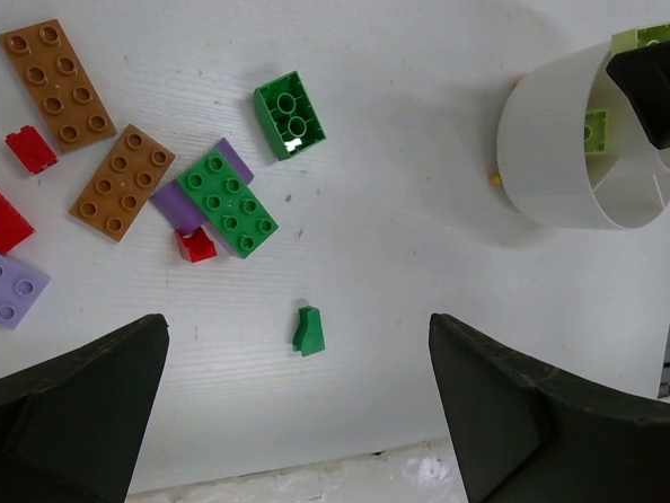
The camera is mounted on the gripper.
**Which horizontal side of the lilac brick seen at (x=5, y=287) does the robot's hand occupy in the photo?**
Right

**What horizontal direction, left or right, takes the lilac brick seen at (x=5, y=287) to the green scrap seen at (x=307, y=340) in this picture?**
Right

